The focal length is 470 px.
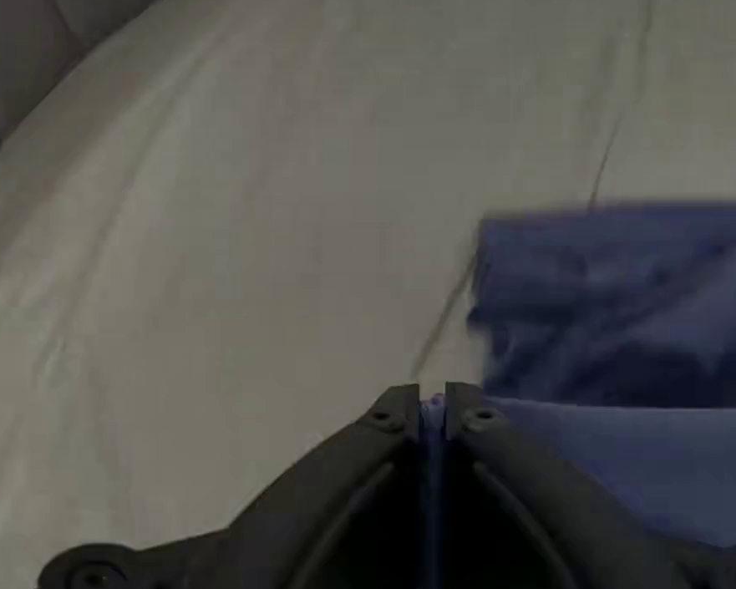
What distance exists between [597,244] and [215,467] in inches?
7.76

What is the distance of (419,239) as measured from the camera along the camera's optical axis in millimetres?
233

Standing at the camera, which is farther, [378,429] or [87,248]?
[87,248]

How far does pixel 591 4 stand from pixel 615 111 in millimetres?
150

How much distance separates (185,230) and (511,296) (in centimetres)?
19.1

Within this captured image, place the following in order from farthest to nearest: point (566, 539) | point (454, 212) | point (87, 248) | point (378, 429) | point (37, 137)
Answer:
point (37, 137)
point (87, 248)
point (454, 212)
point (378, 429)
point (566, 539)

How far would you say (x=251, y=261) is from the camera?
0.251 m

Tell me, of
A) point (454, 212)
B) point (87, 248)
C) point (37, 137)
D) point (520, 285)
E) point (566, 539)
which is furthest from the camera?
point (37, 137)

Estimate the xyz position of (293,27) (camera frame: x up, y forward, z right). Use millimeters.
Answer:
(241, 386, -75)

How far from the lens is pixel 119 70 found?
0.434m

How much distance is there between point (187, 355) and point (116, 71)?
383mm

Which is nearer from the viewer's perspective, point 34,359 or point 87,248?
point 34,359

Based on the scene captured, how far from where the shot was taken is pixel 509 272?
0.209 meters

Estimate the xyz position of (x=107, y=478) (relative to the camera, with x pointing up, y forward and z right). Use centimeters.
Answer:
(-9.4, 20.4, -12.6)

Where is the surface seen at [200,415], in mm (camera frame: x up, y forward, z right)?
(-58, 211, -77)

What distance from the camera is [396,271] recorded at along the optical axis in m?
0.227

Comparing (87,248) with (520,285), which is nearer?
(520,285)

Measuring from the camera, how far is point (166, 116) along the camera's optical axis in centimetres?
35.0

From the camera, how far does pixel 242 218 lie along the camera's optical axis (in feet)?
0.881

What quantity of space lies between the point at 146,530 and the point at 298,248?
158 mm

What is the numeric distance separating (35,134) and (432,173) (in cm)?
43.2

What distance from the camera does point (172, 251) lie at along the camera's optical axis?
268 millimetres

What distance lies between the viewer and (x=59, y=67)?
0.481m
